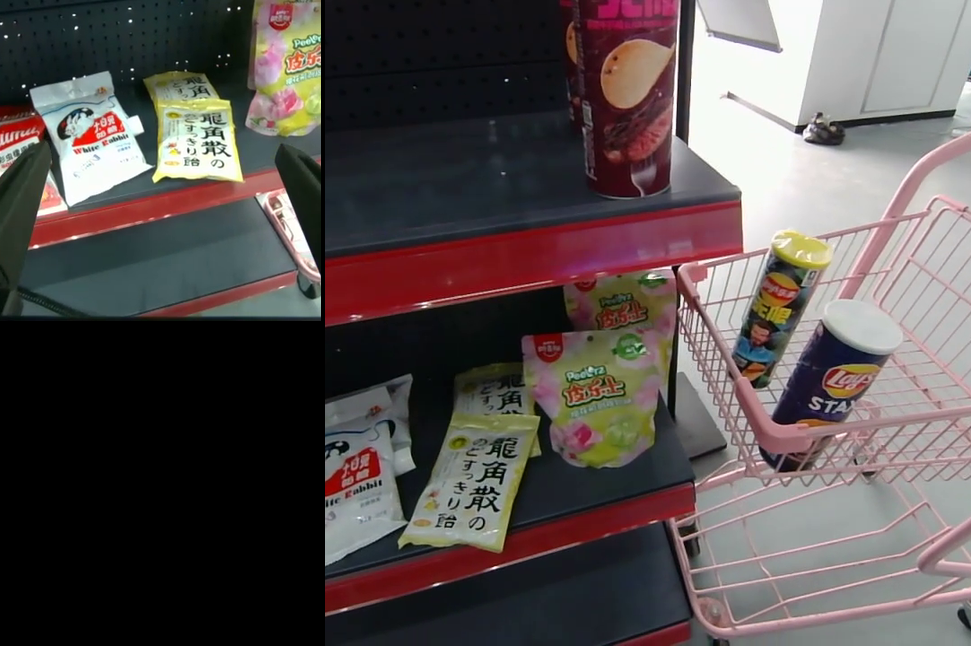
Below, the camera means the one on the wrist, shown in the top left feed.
Depth reading at the yellow packet at <195, 134>? [millimetres] Digits only. Answer: 482
The pink-green pouch at <304, 62> is how far from the camera? [millimetres] Digits only. Answer: 458
How far are the pink-green pouch at <304, 62> and the yellow packet at <195, 134> from each other? [millimetres] Digits only. Answer: 194
If I'm looking through this camera, how far away is the white bag at <92, 134>? [millimetres] Digits only. Answer: 451
Next, the distance between the white bag at <92, 134> and point <51, 186>. [millimetres] Digits only. Answer: 103
